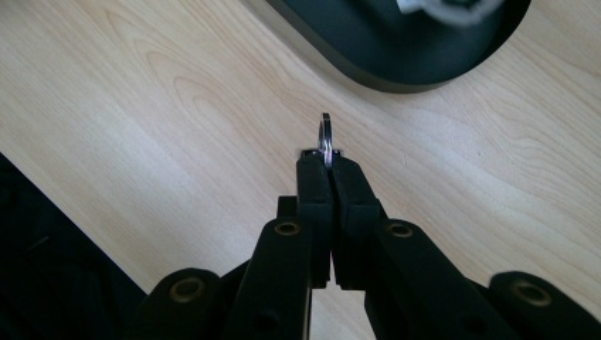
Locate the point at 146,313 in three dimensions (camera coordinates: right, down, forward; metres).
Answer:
(-0.025, 0.024, 0.051)

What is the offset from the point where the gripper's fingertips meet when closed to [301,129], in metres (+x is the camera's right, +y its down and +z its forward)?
(-0.008, -0.037, 0.123)

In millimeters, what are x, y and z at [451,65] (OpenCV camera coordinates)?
(114, -78, 230)

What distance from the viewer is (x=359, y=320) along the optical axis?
0.235 meters

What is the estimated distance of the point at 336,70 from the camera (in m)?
0.234

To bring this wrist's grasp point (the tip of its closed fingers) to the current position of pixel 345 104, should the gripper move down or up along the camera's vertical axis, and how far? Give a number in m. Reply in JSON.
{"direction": "up", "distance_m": 0.057}

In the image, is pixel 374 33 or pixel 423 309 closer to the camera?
pixel 423 309

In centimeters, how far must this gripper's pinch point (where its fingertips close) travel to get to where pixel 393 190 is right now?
13.7

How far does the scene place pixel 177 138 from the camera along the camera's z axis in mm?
238

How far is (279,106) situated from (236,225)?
9.7 cm

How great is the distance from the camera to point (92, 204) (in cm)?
23.9

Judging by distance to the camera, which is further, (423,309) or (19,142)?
(19,142)

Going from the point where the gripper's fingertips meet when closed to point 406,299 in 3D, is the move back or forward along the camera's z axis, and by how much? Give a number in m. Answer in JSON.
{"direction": "back", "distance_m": 0.056}

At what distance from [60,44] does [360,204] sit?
28.2cm

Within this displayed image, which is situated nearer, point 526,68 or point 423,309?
point 423,309

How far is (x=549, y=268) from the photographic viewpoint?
0.232m

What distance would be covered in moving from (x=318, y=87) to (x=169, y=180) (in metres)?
0.135

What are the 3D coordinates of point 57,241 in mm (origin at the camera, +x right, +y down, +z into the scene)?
(-196, 58, 247)

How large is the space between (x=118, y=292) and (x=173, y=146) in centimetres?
12.7

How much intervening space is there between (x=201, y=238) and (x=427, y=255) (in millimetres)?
205

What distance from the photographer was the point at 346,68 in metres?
0.220

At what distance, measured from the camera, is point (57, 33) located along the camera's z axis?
240mm

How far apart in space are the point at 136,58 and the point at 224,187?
0.122 meters

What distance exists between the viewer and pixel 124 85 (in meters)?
0.239

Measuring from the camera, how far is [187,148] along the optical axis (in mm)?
238
